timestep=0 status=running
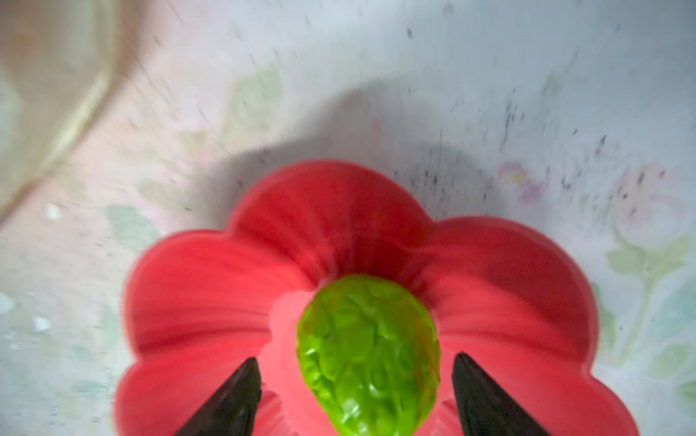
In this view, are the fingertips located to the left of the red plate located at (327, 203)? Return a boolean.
False

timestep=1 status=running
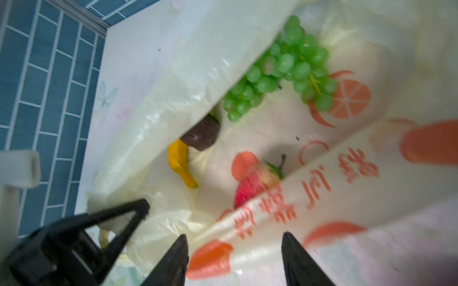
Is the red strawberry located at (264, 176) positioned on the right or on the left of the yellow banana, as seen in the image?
right

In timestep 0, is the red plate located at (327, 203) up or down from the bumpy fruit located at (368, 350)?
up

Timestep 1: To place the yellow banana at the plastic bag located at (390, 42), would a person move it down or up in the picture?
up

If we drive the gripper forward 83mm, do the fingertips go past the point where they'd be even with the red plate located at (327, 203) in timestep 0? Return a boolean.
True

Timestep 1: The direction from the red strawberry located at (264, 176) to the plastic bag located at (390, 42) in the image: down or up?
up

